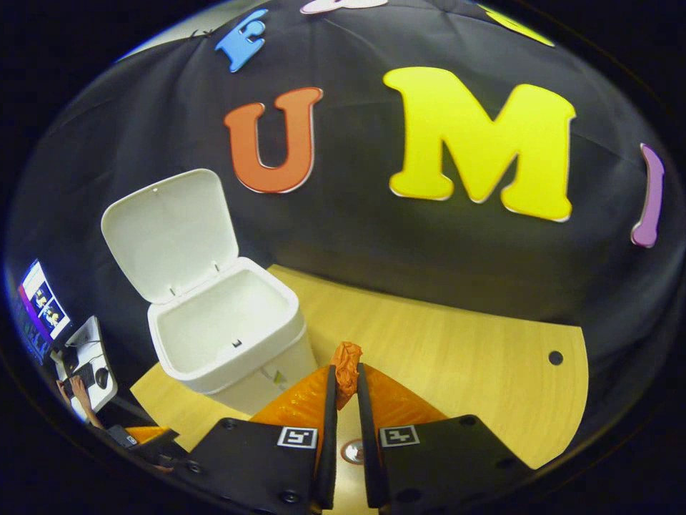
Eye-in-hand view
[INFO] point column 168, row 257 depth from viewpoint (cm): 27.7
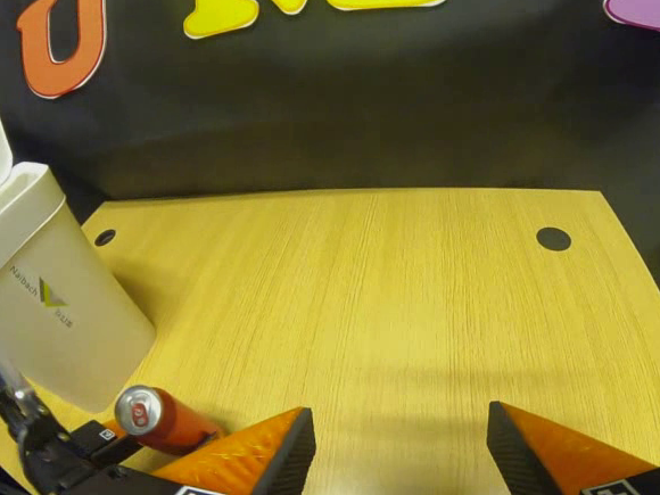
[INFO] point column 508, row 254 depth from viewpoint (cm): 45.7
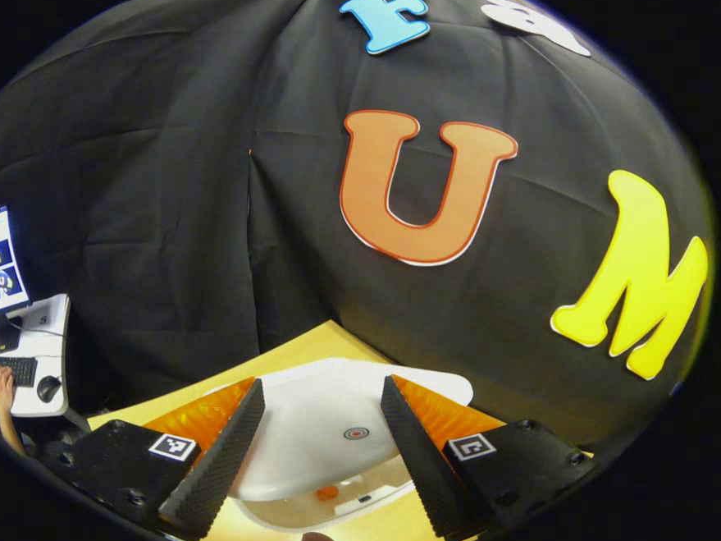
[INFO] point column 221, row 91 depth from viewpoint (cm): 44.4
